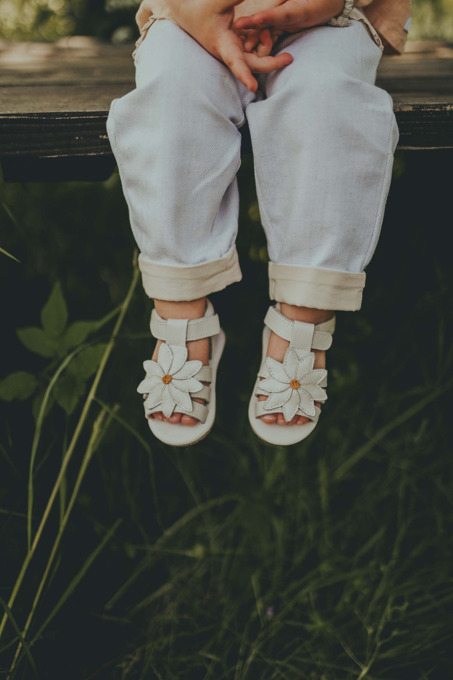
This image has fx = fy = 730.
How wide is the white leather sandal seen at (182, 377), so I know how far to open the claw?
5.9 centimetres
Ignore everything else; how wide is the white jeans?
22.7 centimetres
How far should the jaws open to grab the denim pant leg seen at (323, 166)?
11.1 centimetres
Before I go further, how long is the rolled-up pant cuff seen at (189, 278)?
8.3 centimetres
